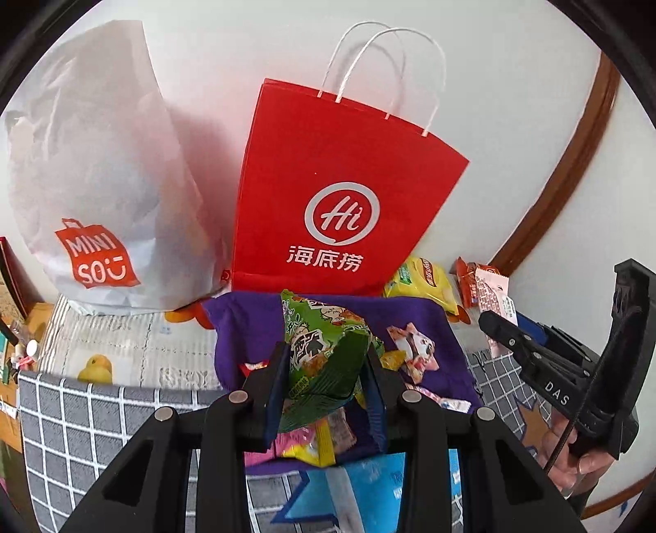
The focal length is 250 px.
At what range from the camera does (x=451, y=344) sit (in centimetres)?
36.0

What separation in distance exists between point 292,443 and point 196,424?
0.520ft

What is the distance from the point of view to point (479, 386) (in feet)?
1.158

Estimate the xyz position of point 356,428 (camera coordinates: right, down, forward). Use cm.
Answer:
(3.6, 15.6, 24.2)

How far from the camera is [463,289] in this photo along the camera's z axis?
0.520m

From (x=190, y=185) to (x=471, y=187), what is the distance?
1.569 feet

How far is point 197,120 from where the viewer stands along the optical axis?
0.746 feet

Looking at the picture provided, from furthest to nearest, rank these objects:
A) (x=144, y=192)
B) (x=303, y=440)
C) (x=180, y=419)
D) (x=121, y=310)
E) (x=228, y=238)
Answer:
(x=228, y=238)
(x=121, y=310)
(x=303, y=440)
(x=144, y=192)
(x=180, y=419)

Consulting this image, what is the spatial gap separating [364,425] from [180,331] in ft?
0.810

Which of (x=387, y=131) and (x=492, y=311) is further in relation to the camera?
(x=387, y=131)

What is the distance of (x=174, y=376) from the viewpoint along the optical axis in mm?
234

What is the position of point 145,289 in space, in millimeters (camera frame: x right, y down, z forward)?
(-195, 5, 226)

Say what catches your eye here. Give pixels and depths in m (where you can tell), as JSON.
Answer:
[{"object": "grey checked cover", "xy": [82, 431]}, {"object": "white Miniso plastic bag", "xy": [94, 197]}, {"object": "green snack packet", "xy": [324, 349], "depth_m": 0.099}, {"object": "purple cloth", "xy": [246, 328], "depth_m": 0.296}]

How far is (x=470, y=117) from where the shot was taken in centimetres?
29.0

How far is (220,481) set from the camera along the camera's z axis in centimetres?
4.1

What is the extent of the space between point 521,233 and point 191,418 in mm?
770

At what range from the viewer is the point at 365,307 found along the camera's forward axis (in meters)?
0.366

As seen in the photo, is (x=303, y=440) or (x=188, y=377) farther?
(x=188, y=377)
